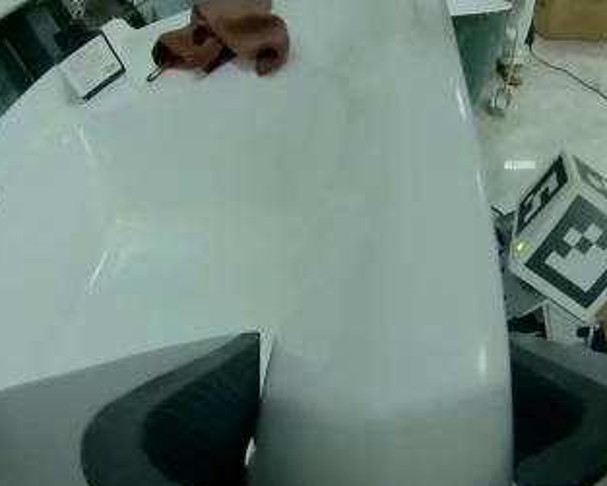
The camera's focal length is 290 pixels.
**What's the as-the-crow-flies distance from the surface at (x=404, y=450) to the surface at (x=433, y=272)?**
0.043m

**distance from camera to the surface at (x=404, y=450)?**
0.055m

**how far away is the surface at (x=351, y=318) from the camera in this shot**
0.076m

